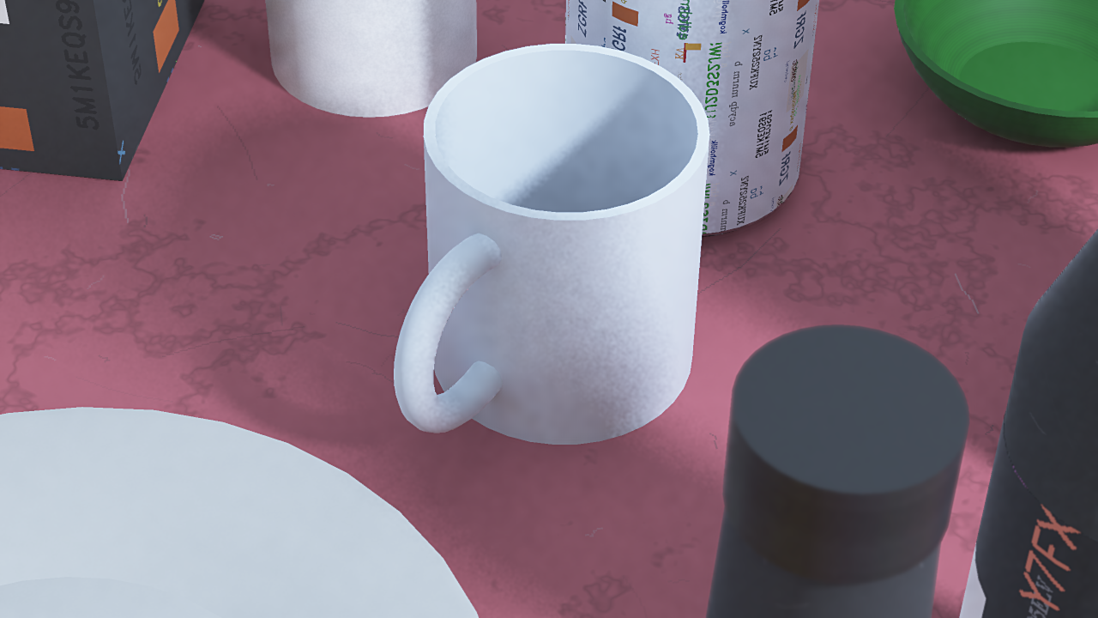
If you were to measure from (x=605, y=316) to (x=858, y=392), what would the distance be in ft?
0.924

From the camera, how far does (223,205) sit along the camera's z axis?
0.656 meters

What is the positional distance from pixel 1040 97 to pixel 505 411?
8.97 inches

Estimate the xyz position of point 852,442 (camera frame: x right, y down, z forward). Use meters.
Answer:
(0.038, 0.017, 0.265)

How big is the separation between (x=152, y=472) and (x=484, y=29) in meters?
0.233

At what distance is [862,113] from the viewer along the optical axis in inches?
27.28

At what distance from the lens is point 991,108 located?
65.0cm

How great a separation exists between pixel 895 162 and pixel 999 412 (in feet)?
0.366

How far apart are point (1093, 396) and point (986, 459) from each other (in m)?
0.191

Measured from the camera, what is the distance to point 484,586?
0.546 m

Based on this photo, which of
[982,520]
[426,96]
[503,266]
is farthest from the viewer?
[426,96]

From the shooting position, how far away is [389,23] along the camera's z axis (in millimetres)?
665

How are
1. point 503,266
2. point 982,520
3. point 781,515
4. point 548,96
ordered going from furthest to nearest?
point 548,96 → point 503,266 → point 982,520 → point 781,515

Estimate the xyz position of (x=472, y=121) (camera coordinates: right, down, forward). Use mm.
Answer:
(-21, -51, 583)

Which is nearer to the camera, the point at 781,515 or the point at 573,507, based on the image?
the point at 781,515

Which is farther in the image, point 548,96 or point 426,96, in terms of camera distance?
point 426,96

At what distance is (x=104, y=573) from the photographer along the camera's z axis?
542mm

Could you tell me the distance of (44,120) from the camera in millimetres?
650

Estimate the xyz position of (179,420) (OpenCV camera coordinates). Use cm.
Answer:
(-9.8, 2.9, 56.4)

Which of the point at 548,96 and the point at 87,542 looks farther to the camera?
the point at 548,96

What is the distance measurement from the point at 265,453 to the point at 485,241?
0.269 ft

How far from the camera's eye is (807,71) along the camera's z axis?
62.8 cm

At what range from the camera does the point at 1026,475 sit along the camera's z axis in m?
0.416
